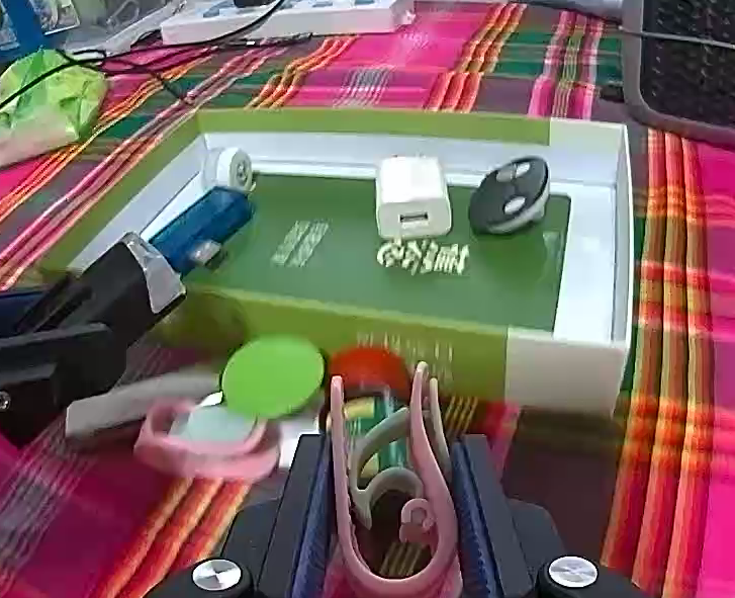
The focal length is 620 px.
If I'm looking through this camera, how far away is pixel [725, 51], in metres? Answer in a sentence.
Pixel [725, 51] sits 0.272 m from the camera.
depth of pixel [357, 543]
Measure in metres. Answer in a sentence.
The range from the camera to pixel [357, 543] is 0.110 m.
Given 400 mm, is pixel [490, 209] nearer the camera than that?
yes
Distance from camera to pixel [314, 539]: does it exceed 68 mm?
yes
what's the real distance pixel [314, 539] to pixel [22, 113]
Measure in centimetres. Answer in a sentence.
The distance from pixel [314, 539] to pixel [22, 113] is 43.6 cm.
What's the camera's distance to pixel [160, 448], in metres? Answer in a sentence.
From where the picture was taken, pixel [160, 448] is about 0.189 m away.
